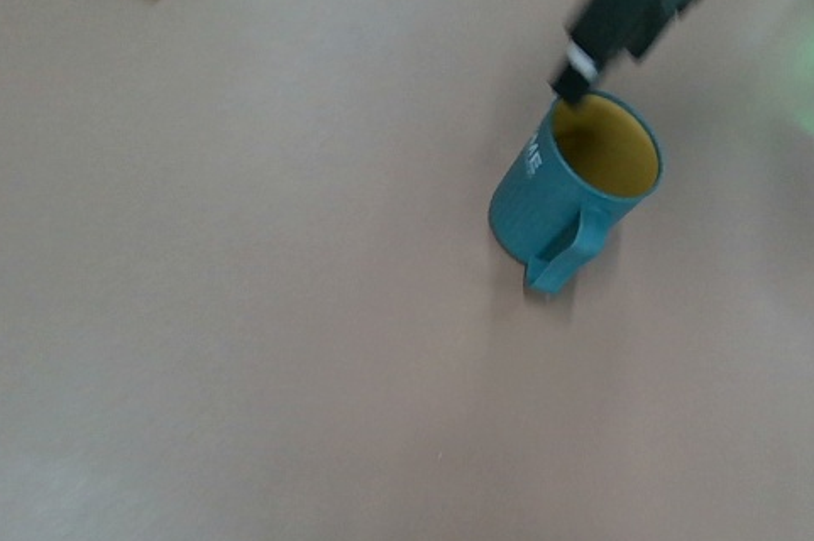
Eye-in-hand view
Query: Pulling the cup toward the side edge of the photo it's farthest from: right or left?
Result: Left
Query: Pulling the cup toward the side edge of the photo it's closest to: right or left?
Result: Right
